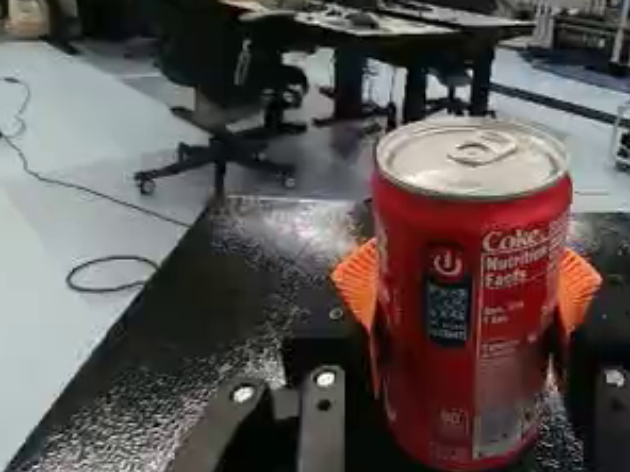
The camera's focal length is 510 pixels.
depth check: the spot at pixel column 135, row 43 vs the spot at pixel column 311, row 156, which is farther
the spot at pixel column 135, row 43

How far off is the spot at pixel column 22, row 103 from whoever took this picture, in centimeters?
approximately 350 centimetres

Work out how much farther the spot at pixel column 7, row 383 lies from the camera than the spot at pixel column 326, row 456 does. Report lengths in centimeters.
approximately 135 centimetres

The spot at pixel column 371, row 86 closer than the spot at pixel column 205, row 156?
nope

